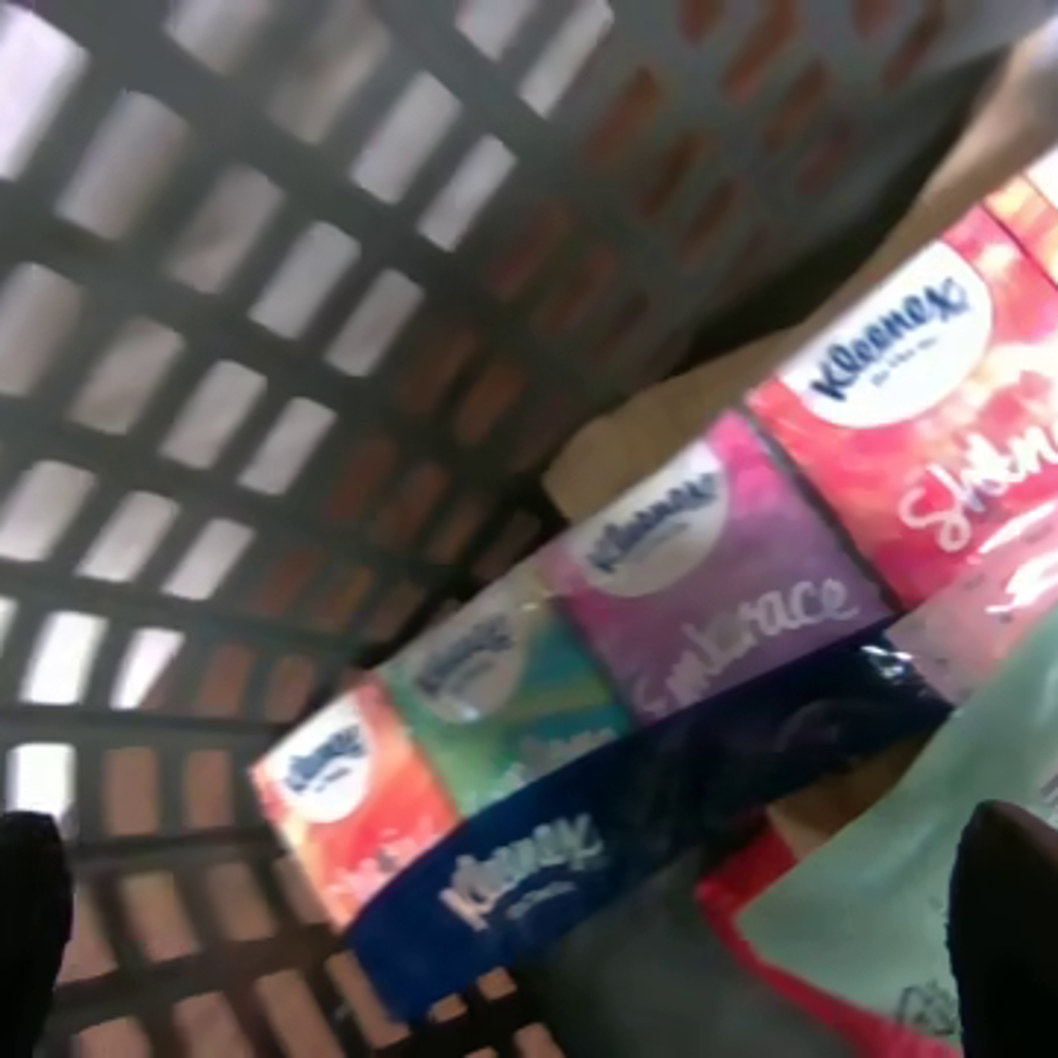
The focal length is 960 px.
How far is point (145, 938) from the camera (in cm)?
21.0
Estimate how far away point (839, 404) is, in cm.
17.5
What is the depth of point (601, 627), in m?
0.195
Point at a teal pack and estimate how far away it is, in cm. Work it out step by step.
Location: (498, 686)
Endpoints: (449, 618), (552, 772)
Span in pixels = sqrt((552 - 449)^2 + (772 - 618)^2) = 185 px
Physical span ≈ 4.0 cm
Depth = focal length * physical span / span in pixels = 960 * 4.0 / 185 = 20.8 cm
